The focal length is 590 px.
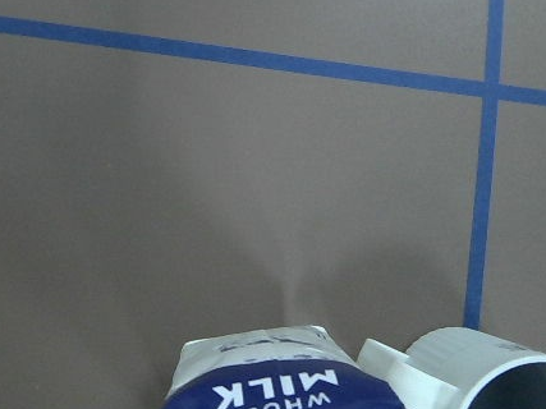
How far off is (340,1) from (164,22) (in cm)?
10.9

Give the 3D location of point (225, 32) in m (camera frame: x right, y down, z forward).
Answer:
(-0.028, -0.104, 0.352)

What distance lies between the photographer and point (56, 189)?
0.34m

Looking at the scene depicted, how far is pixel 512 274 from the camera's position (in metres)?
0.37

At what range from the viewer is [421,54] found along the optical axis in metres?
0.37

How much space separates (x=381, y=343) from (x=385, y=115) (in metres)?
0.14

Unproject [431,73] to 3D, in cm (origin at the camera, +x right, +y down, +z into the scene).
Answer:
(9.8, -8.1, 36.6)

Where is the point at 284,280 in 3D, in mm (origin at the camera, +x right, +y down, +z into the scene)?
(7, 44, 350)

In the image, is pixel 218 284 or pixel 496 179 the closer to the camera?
pixel 218 284

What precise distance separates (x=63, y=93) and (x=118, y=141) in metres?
0.04

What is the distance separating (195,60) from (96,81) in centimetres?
5.9

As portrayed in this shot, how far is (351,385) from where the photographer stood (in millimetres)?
195

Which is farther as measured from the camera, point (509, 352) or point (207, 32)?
point (207, 32)

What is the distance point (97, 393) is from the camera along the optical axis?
13.19 inches

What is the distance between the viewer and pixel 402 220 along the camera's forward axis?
36.0cm

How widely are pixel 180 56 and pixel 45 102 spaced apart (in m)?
0.08

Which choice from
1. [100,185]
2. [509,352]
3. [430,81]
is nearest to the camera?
[509,352]

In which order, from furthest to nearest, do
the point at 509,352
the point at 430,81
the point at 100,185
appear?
the point at 430,81
the point at 100,185
the point at 509,352

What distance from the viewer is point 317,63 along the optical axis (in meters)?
0.36

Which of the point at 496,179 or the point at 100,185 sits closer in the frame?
the point at 100,185

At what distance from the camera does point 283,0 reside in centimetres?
35.7

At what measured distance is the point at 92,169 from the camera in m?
0.34

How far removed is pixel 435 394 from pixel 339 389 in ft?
0.34
